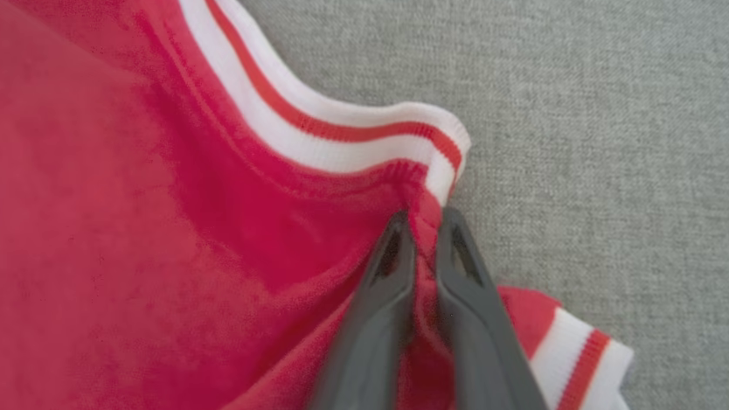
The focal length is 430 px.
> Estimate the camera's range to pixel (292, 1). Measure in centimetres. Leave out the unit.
12.5
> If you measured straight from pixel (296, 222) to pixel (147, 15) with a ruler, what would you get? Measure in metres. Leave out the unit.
0.070
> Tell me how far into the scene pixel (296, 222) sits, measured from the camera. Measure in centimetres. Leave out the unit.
10.6
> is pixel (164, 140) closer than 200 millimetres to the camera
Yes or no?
Yes.
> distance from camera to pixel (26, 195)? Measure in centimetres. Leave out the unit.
11.1
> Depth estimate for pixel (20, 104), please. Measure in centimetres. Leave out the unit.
11.6
